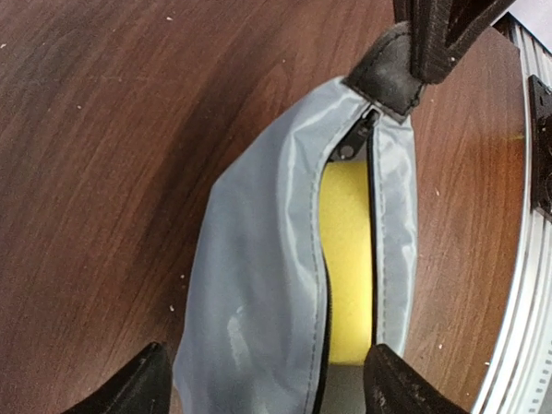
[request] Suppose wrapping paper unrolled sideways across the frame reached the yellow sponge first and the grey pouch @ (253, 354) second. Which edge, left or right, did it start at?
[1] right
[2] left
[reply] 1
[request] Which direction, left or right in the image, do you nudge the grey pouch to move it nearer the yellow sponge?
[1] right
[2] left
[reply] 1
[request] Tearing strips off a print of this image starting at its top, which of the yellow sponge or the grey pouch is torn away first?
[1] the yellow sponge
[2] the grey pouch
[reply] 1
